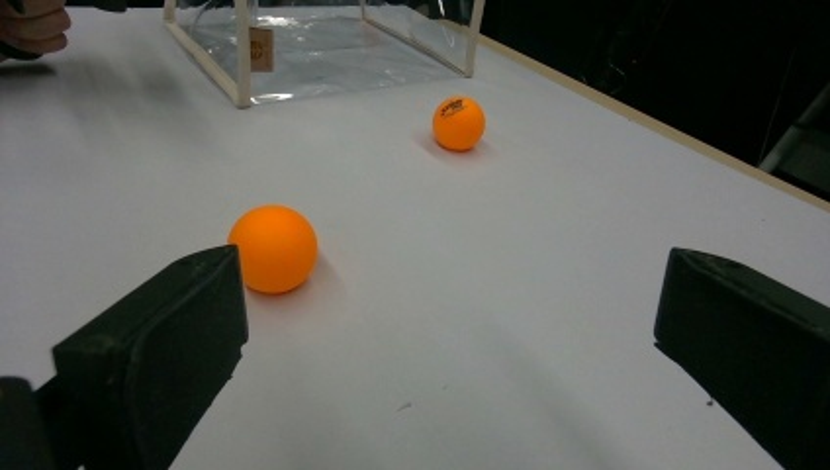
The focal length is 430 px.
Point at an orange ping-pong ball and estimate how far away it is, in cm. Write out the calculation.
Pixel: (273, 235)
Edge pixels: (260, 208), (291, 289)
Span in pixels = √((291 − 260)² + (289 − 208)²) = 87 px
Actual span ≈ 3.8 cm
Distance from the camera = focal length × actual span ÷ span in pixels = 430 × 3.8 ÷ 87 = 18.8 cm
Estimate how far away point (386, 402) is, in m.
0.169
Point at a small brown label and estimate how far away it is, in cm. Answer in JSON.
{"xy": [261, 34], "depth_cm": 31.3}
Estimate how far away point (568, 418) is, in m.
0.176
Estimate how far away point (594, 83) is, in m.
1.821
